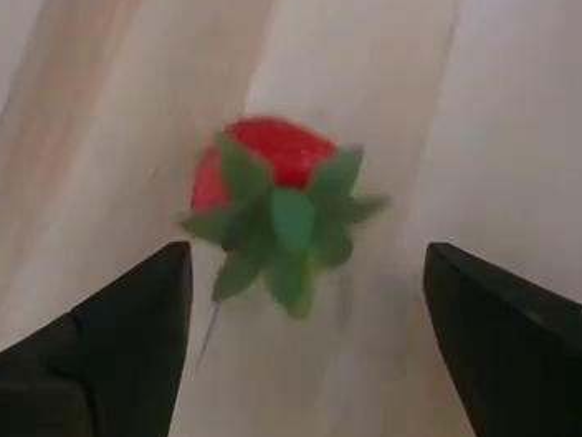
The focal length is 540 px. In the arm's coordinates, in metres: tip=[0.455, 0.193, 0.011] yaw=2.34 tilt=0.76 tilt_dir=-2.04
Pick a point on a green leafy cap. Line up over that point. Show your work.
Green leafy cap: pixel (273, 201)
Spot straight below the gripper: (335, 273)
Error right in the image ~ -0.012 m
Error up in the image ~ 0.015 m
Image right, in the arm's axes = (cos(yaw), sin(yaw)) = (cos(2.34), sin(2.34)) = (-0.696, 0.718)
Image up, in the arm's axes = (-sin(yaw), cos(yaw)) = (-0.718, -0.696)
Move = error right * image right + error up * image up = -0.012 * (-0.696, 0.718) + 0.015 * (-0.718, -0.696) = (-0.002, -0.019) m
New position = tip + move = (0.455, 0.193) + (-0.002, -0.019) = (0.453, 0.174) m
Distance to move = sqrt((-0.002)**2 + (-0.019)**2) = 0.019 m
Lined up before moving (within 0.02 m)? 0.019 < 0.02, so yes
